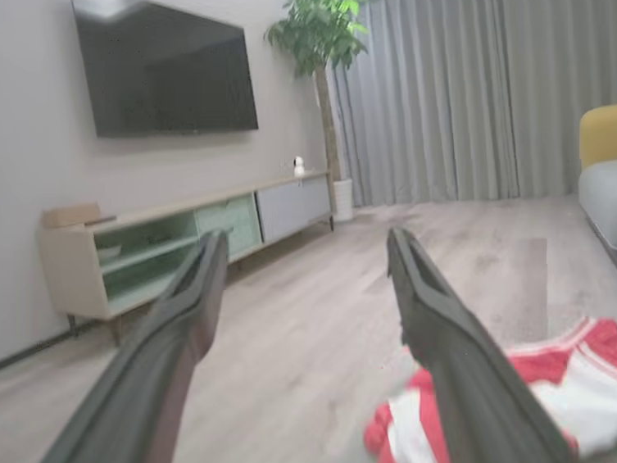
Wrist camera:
Input: Turned a quarter turn clockwise, would the tall leafy plant sit above the dark TV in the picture?
1) yes
2) no
Output: 2) no
Input: After swapping the positions of the tall leafy plant and the dark TV in an editor, which side of the dark TV is the tall leafy plant on, right or left?
1) left
2) right
Output: 1) left
